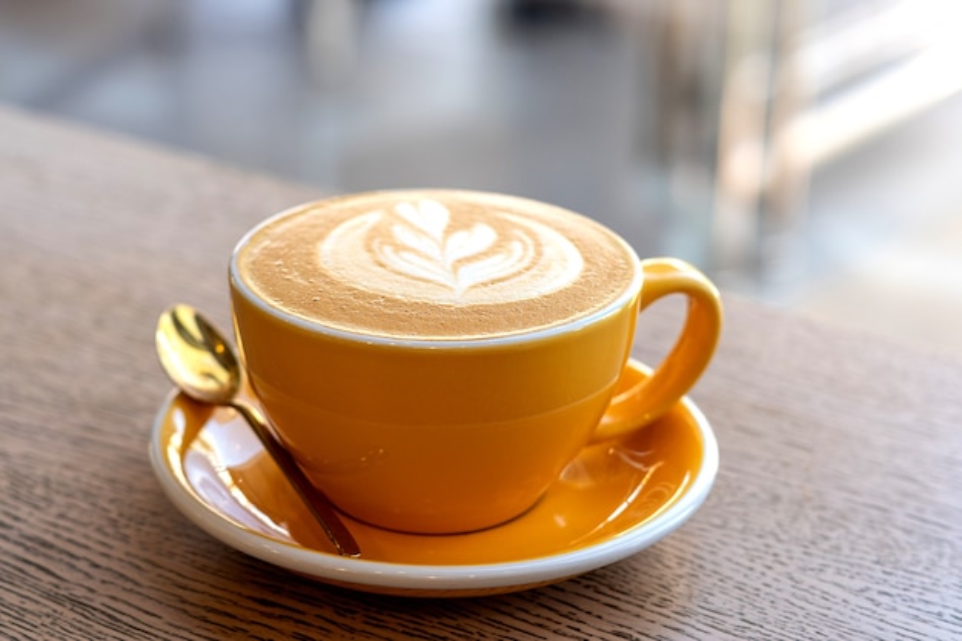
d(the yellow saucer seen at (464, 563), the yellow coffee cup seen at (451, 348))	59 millimeters
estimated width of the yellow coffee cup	115 millimeters
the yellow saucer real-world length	129 millimeters
